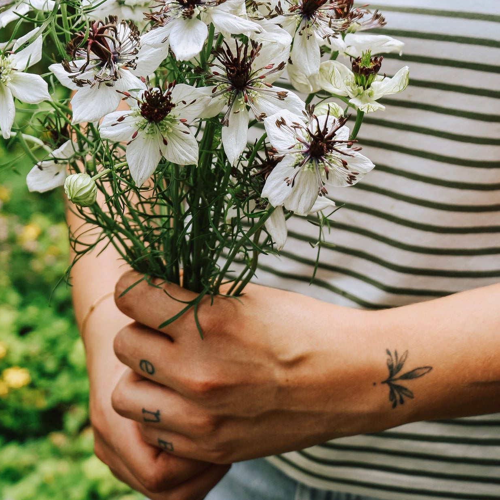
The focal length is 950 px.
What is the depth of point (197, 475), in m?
0.583
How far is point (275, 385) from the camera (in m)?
0.528
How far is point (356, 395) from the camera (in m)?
0.538
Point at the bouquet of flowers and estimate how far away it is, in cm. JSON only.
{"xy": [175, 87], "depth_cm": 41.1}
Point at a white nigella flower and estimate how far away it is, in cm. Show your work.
Location: (248, 89)
Edge pixels: (229, 160), (262, 44)
Size in the image = √((262 − 229)² + (160 − 44)²) = 121 px
Actual size ≈ 5.4 cm
Distance from the camera = focal length × actual size / size in the image = 950 × 5.4 / 121 = 42.4 cm
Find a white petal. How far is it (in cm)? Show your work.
Location: (235, 131)
Edge pixels: (231, 163), (240, 100)
Size in the image = √((240 − 231)² + (163 − 100)²) = 64 px
Actual size ≈ 2.8 cm
Distance from the camera = focal length × actual size / size in the image = 950 × 2.8 / 64 = 41.6 cm
